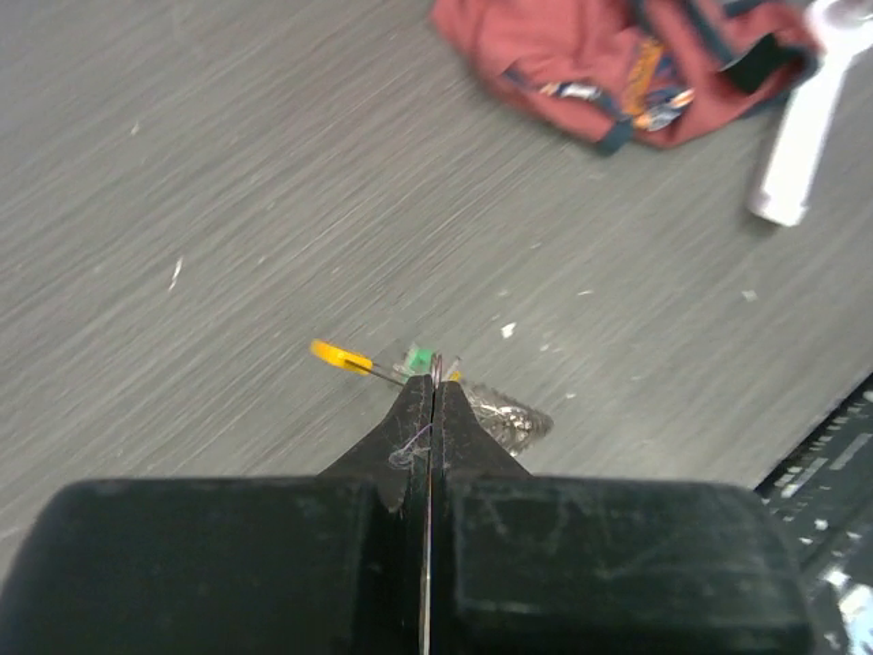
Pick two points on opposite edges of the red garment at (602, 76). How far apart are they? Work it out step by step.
Actual size ≈ 25.2 cm
Edge pixels: (480, 76), (808, 76)
Size in the image = 808 - 480 = 328 px
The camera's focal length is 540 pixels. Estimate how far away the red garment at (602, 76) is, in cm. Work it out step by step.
Distance from the camera = focal length * actual size / size in the image = 540 * 25.2 / 328 = 41.5 cm
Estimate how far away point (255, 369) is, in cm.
36.7
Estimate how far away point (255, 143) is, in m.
0.41
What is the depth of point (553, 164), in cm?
41.2
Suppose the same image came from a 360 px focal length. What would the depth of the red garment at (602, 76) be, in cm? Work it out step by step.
Distance from the camera = focal length * actual size / size in the image = 360 * 25.2 / 328 = 27.7 cm
